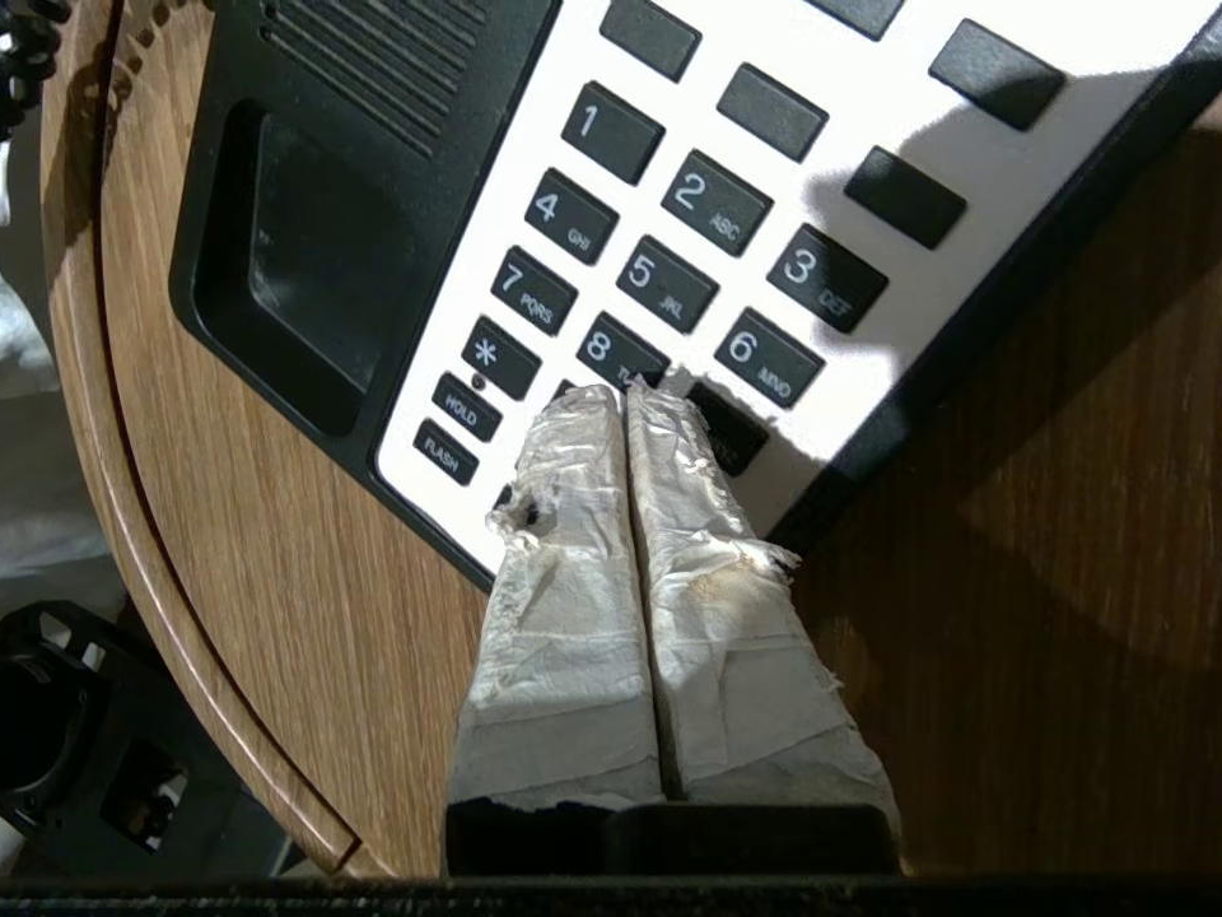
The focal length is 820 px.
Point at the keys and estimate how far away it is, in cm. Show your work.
Position in the image: (666, 280)
Endpoints: (629, 260), (703, 311)
Size in the image = √((703 − 629)² + (311 − 260)²) = 90 px
True size ≈ 1.4 cm
Depth = focal length × true size ÷ size in the image = 820 × 1.4 ÷ 90 = 12.8 cm
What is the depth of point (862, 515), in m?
0.168
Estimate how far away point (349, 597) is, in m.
0.238
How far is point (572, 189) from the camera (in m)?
0.132
